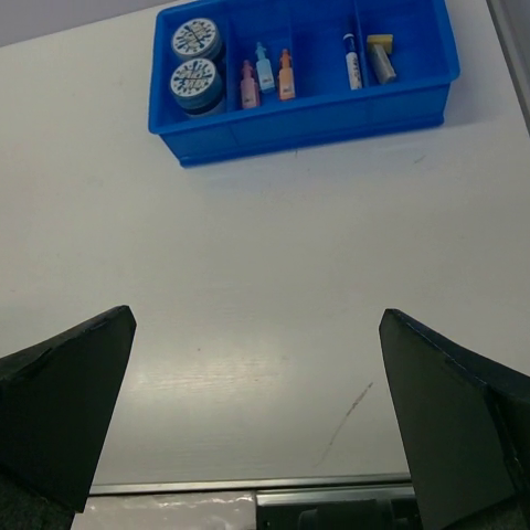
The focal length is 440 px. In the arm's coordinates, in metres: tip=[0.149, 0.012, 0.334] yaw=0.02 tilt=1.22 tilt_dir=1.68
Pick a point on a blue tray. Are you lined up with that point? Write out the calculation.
Blue tray: pixel (326, 113)
Going straight down, the gripper lands at: (340, 383)
Gap right in the image: about 0.002 m
Gap up in the image: about 0.285 m
Image right, in the arm's axes = (cos(yaw), sin(yaw)) = (cos(0.02), sin(0.02)) = (1.000, 0.020)
Image up, in the arm's axes = (-sin(yaw), cos(yaw)) = (-0.020, 1.000)
Move = gap right * image right + gap up * image up = 0.002 * (1.000, 0.020) + 0.285 * (-0.020, 1.000) = (-0.004, 0.285) m
Target = tip + move = (0.149, 0.012) + (-0.004, 0.285) = (0.145, 0.297) m
Distance to move = sqrt((-0.004)^2 + 0.285^2) = 0.285 m
Lined up (within 0.02 m)? 0.285 >= 0.02, so no
